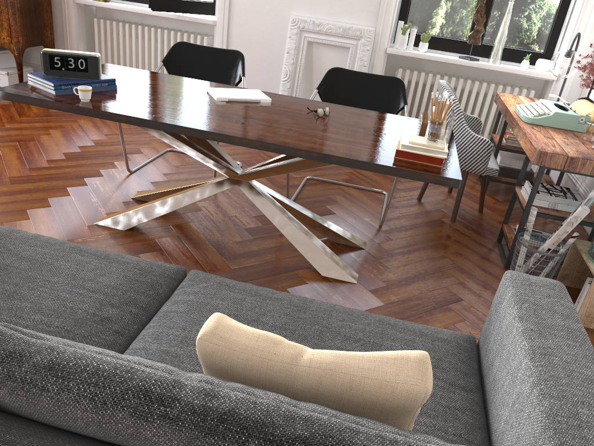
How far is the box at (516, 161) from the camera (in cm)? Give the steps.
Edges: (496, 158), (532, 164)
Physical size ≈ 30.2 cm
Size in pixels = √((532 − 496)² + (164 − 158)²) = 36 px
Focal length ≈ 510 px
Depth = focal length × physical size / size in pixels = 510 × 30.2 / 36 = 427.8 cm
